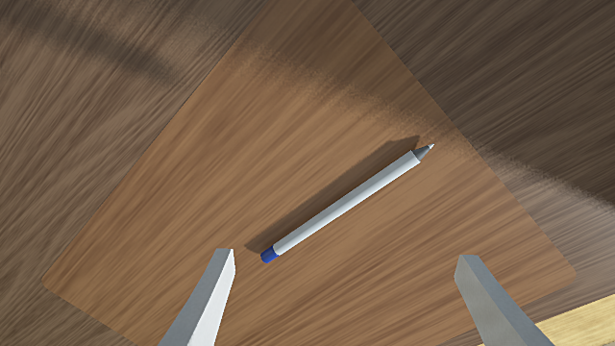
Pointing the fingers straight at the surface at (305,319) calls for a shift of 1.7 cm to the left and 12.1 cm down.
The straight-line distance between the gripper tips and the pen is 6.7 cm.
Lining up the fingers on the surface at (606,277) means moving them 16.3 cm to the right and 6.3 cm down.
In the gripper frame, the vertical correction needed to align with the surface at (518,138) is 2.2 cm up.
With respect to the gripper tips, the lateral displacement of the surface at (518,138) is 8.9 cm to the right.
